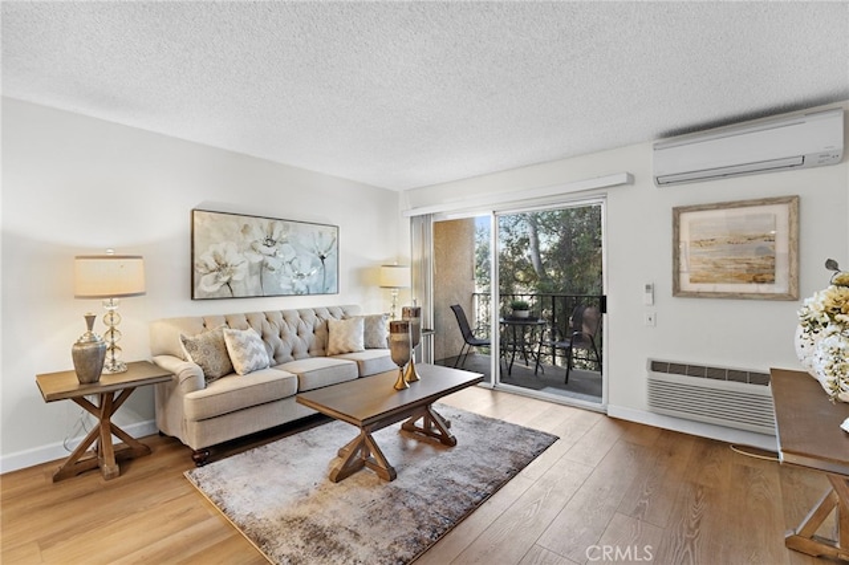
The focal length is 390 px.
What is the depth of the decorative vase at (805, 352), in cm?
188.5
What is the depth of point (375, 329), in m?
4.211
